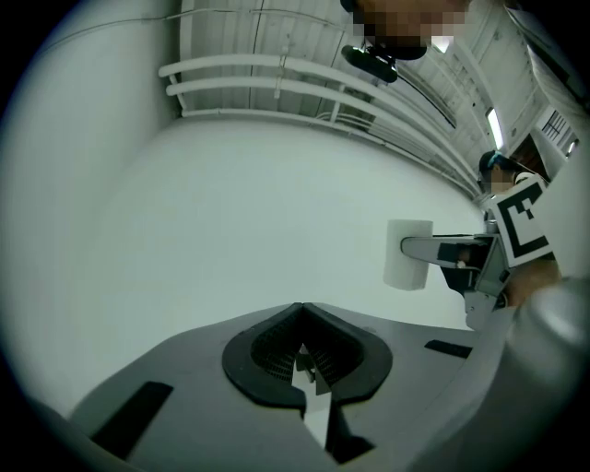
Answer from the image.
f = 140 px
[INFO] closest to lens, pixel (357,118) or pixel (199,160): pixel (199,160)
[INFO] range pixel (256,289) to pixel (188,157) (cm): 88.0
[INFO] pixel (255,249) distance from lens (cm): 58.4
